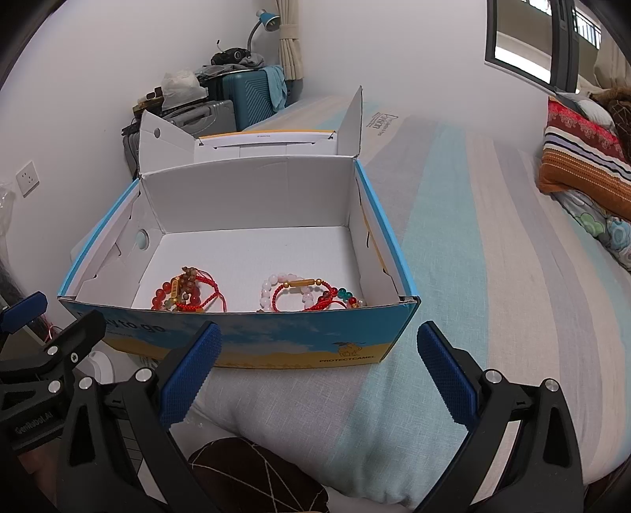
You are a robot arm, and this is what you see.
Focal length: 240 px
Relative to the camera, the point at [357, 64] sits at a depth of 96.1 centimeters.
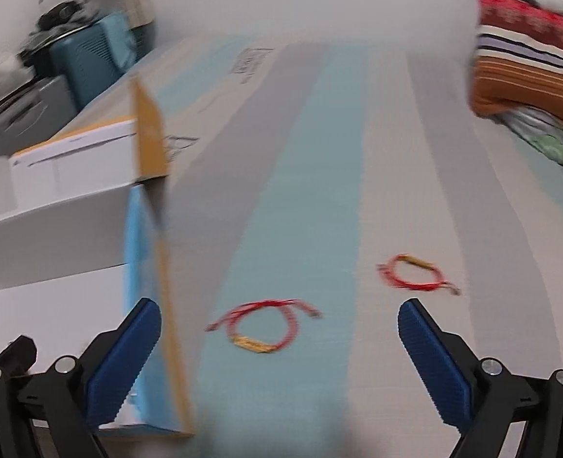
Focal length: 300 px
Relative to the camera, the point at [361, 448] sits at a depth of 21.5 centimeters.
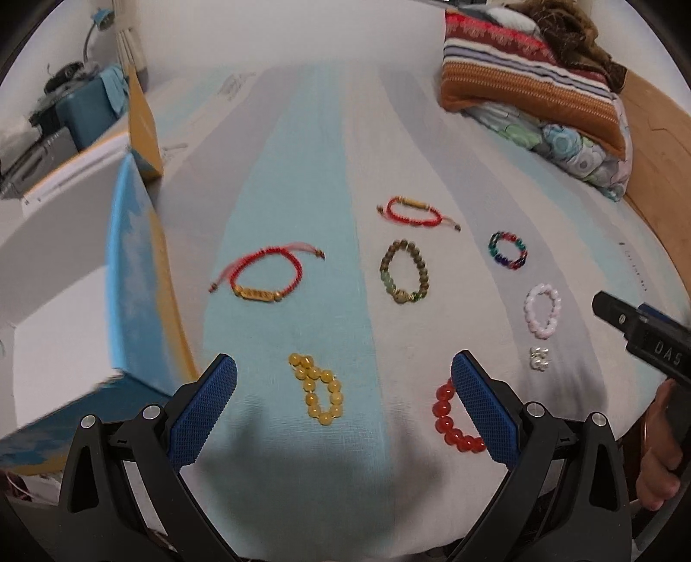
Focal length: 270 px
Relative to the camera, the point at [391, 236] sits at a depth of 28.8 centimeters.
